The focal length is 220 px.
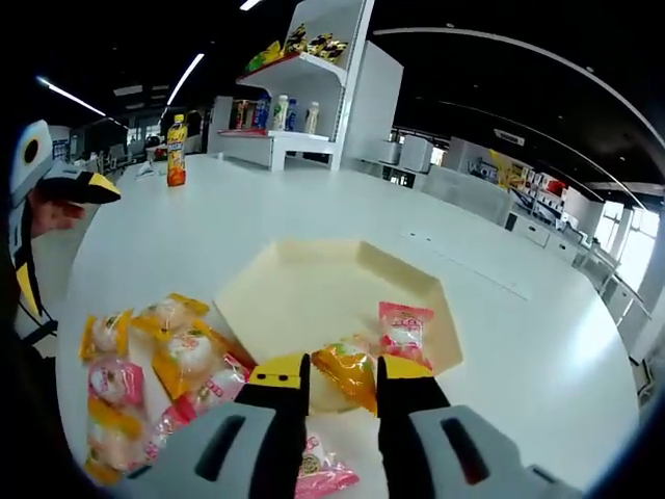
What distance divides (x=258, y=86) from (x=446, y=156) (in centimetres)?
608.3

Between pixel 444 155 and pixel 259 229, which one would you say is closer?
pixel 259 229

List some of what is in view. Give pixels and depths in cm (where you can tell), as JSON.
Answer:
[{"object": "orange drink bottle", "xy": [177, 151], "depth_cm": 44.8}, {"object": "orange-wrapped marshmallow", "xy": [348, 374]}, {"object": "table", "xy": [540, 343]}, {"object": "bowl", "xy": [301, 285], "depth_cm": 22.3}]

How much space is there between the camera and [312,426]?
105 millimetres

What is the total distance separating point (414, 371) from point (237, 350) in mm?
120

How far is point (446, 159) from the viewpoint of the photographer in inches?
221.61

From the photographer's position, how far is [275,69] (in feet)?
2.476

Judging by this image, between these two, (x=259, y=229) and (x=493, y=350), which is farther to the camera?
(x=259, y=229)

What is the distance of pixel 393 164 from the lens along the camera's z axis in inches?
96.34

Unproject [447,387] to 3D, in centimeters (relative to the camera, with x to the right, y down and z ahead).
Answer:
(8.8, 11.5, 14.1)

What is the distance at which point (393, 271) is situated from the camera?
0.251m

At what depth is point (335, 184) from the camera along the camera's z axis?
752 millimetres

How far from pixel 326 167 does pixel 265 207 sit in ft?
2.515

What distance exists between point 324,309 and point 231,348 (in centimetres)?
9.5

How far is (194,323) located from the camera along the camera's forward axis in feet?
0.463

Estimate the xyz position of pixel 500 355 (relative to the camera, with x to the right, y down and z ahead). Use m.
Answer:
(0.173, 0.114, 0.172)

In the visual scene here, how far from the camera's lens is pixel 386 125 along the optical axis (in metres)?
2.913
